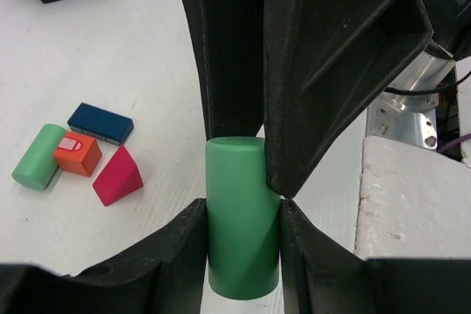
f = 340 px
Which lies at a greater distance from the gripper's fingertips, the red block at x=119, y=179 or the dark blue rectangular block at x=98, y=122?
The dark blue rectangular block.
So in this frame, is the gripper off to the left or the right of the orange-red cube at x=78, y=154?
Right.
